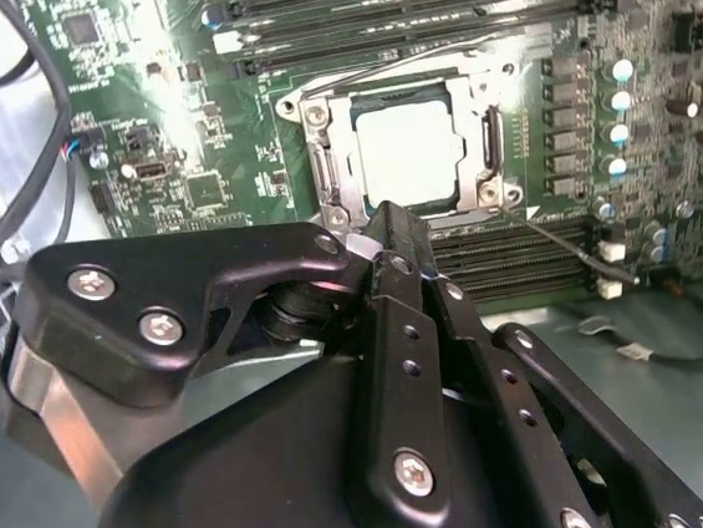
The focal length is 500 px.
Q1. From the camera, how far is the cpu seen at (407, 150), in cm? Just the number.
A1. 21.2

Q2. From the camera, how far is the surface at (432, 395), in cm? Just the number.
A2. 8.2

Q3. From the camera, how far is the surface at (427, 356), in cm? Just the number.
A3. 9.2

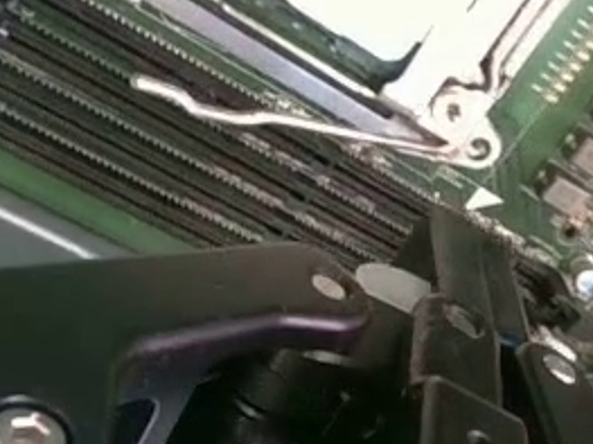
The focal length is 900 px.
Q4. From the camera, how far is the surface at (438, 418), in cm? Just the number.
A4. 9.3

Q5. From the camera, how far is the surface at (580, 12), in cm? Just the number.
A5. 18.8

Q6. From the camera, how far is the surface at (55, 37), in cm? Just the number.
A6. 19.0

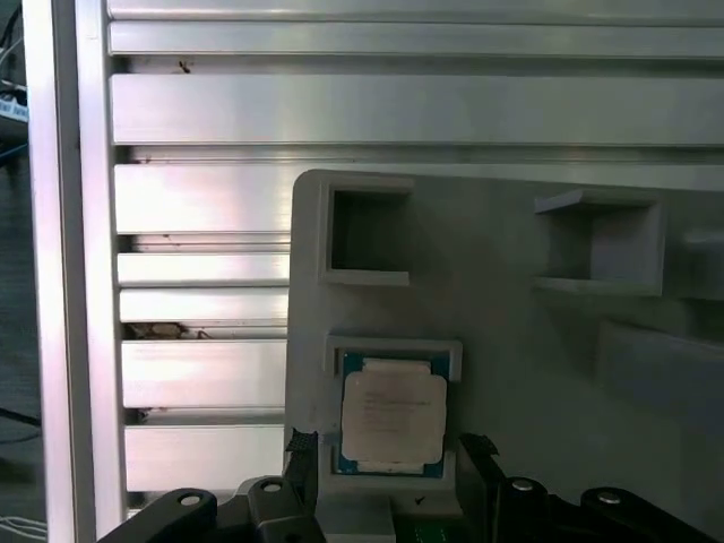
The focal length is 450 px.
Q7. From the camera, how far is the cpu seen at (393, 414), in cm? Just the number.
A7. 18.7

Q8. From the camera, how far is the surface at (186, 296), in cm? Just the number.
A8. 20.4

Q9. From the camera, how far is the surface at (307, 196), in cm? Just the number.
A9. 19.6

